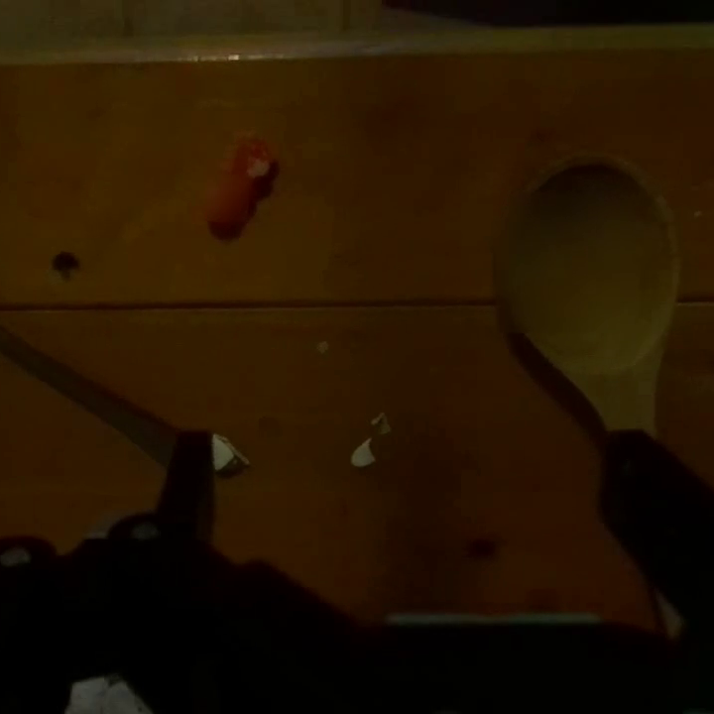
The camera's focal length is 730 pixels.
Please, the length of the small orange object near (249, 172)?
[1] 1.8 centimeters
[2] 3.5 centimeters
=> [2] 3.5 centimeters
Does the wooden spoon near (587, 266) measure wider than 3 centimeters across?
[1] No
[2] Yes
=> [2] Yes
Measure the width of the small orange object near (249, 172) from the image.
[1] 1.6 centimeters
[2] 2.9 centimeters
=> [1] 1.6 centimeters
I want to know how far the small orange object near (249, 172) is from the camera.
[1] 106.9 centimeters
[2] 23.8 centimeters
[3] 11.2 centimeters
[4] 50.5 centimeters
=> [2] 23.8 centimeters
